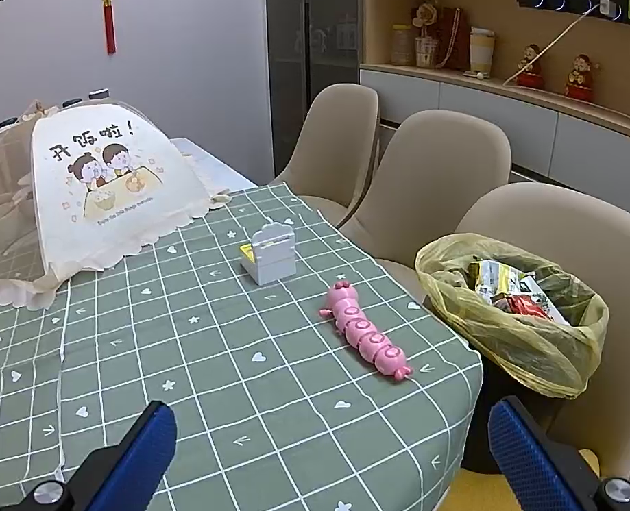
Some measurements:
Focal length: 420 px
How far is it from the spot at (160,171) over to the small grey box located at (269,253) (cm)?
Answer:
Roughly 33.9cm.
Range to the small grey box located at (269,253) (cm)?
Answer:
Roughly 55.0cm.
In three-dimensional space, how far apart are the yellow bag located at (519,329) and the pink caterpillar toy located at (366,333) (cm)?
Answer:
Roughly 17.0cm.
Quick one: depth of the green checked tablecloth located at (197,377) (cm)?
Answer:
Roughly 41.7cm.
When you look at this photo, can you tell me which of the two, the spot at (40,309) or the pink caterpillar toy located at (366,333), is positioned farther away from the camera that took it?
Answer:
The spot at (40,309).
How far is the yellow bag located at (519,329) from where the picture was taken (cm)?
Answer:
Roughly 41.4cm.
